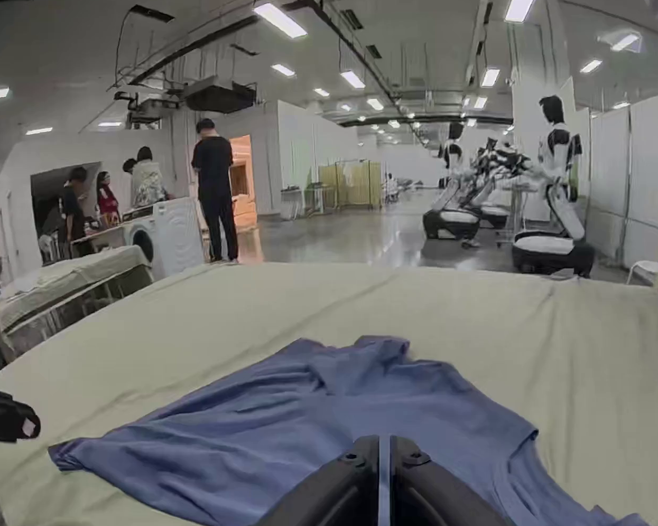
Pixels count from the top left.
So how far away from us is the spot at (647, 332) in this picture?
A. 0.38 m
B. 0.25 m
A
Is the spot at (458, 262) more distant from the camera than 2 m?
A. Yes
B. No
A
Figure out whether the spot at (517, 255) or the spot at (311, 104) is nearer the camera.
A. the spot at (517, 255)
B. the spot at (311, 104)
A
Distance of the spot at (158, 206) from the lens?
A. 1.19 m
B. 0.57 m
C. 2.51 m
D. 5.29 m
C
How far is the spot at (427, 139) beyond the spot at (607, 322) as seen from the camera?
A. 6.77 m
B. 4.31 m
A
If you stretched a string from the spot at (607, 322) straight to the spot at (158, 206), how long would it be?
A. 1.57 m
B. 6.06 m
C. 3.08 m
C
